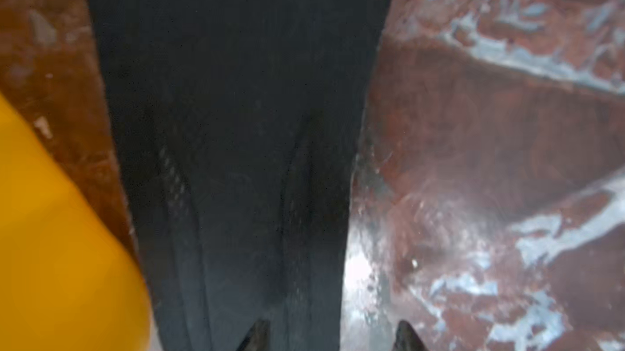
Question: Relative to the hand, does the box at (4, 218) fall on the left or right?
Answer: left

